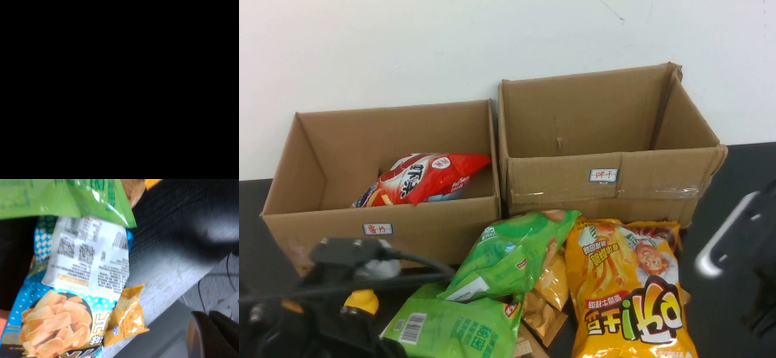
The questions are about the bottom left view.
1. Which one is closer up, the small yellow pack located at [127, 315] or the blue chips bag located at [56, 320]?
The nearer one is the blue chips bag.
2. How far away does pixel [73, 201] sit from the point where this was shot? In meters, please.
Looks like 0.221 m.
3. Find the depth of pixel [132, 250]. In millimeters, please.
About 333 mm.
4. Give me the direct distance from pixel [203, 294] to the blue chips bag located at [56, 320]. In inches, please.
Somewhere around 56.2 in.
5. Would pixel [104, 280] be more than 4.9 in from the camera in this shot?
yes
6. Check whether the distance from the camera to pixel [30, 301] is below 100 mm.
no
